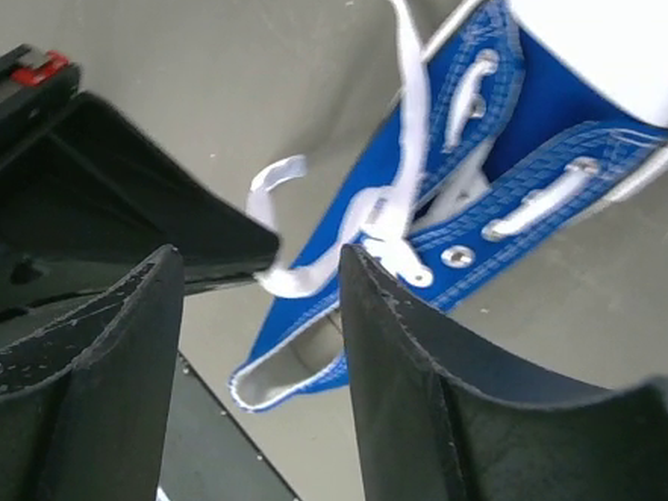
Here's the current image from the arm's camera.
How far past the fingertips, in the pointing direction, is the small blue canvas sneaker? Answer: 0.068 metres
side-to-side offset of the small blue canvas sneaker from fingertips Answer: right by 0.105 metres
